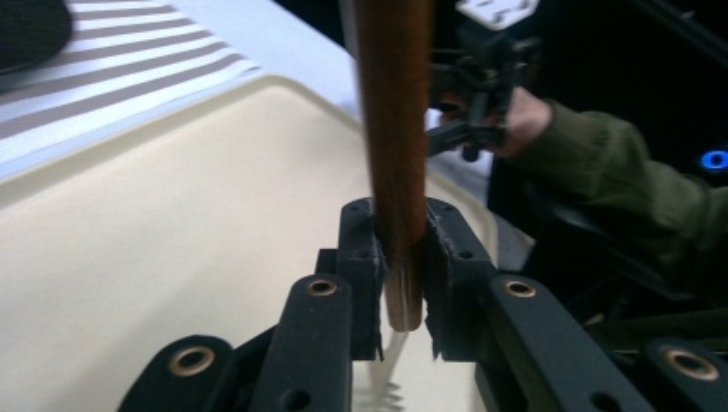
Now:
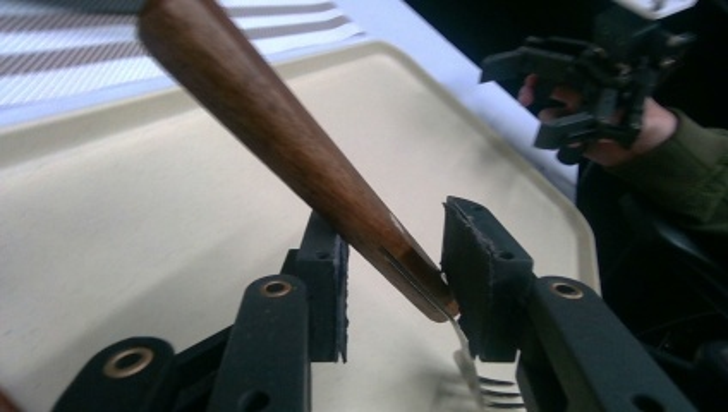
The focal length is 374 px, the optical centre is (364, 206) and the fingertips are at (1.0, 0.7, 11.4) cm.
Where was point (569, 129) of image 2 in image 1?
[444, 136]
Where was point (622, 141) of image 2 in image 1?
[493, 140]
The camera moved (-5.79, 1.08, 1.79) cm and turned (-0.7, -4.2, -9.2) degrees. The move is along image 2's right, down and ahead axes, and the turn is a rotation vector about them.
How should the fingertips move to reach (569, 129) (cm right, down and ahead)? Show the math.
Match in image 1: (444, 136)
Lens distortion: small
Without the rotation = (444, 136) rotated by (0.7, 4.2, 9.2) degrees = (484, 146)
Shift in x = 484 - 569 = -85 px
Pixels from centre = 484 - 364 = 120 px
Depth = (focal length * move right - pixels from centre * move ahead) / shift = (374 * (-5.79) - 120 * 1.79) / (-85) = (-2165.46 - 214.8) / (-85) = -2380.26 / (-85) = 28.0 cm
Right of the camera ≈ 15.5 cm
Down from the camera ≈ -5.8 cm
Offset = (right, down, depth) - fingertips = (15.5, -5.8, 28.0) - (1.0, 0.7, 11.4) = (14.5, -6.5, 16.6) cm
Would the fingertips close on that exact spot? no
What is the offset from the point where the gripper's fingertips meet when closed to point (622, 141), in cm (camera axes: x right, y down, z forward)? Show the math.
Match in image 1: (493, 140)
Lens distortion: small
Without the rotation = (493, 140) rotated by (0.7, 4.2, 9.2) degrees = (534, 158)
Shift in x = 534 - 622 = -88 px
Pixels from centre = 534 - 364 = 170 px
Depth = (focal length * move right - pixels from centre * move ahead) / shift = (374 * (-5.79) - 170 * 1.79) / (-88) = (-2165.46 - 304.3) / (-88) = -2469.76 / (-88) = 28.1 cm
Right of the camera ≈ 19.6 cm
Down from the camera ≈ -4.9 cm
Offset = (right, down, depth) - fingertips = (19.6, -4.9, 28.1) - (1.0, 0.7, 11.4) = (18.6, -5.6, 16.7) cm
Would the fingertips close on that exact spot? no
